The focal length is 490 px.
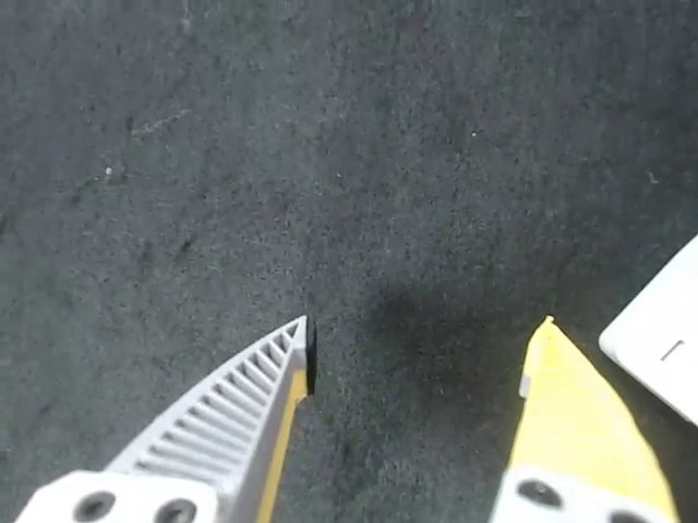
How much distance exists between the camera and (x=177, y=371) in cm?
15.3

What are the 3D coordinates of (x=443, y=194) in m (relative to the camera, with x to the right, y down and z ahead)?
(0.030, -0.017, 0.138)

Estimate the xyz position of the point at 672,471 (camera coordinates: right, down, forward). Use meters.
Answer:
(0.086, 0.055, 0.126)

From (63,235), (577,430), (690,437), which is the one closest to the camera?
(577,430)

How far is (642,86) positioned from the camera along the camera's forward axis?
129 mm

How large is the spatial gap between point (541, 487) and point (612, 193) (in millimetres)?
86

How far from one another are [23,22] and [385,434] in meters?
0.177

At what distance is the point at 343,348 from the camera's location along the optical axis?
14.3 cm

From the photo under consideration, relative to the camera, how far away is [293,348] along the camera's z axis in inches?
4.41

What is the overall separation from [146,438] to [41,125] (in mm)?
125

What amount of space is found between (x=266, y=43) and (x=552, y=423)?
4.95 inches

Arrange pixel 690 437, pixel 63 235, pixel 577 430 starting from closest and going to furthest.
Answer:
1. pixel 577 430
2. pixel 690 437
3. pixel 63 235

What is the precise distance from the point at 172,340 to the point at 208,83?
80mm

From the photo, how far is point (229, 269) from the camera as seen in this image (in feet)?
0.492

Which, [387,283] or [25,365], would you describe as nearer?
[387,283]

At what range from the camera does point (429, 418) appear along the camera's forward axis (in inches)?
5.42

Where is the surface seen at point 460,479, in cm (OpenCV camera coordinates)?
(3.4, 6.1, 13.6)

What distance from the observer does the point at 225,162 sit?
15.1 cm

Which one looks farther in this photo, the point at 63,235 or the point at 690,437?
the point at 63,235

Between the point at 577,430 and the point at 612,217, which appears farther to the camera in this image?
the point at 612,217

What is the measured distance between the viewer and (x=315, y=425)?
14.4cm

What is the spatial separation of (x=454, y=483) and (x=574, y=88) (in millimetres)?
111

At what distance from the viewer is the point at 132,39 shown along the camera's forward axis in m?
0.157
